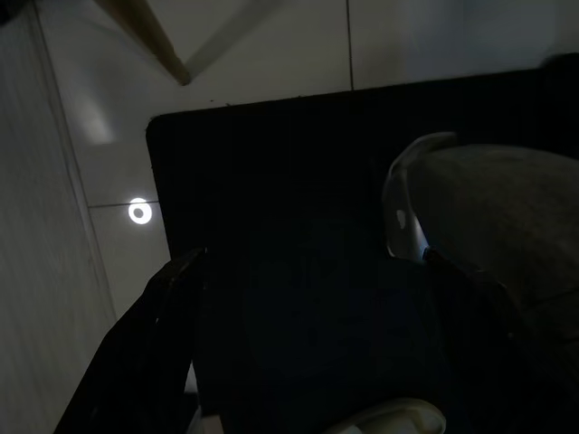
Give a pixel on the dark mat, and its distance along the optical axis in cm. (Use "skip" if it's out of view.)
(271,181), 59.0cm

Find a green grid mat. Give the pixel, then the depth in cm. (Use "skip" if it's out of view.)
skip

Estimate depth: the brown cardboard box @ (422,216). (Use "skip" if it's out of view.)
skip

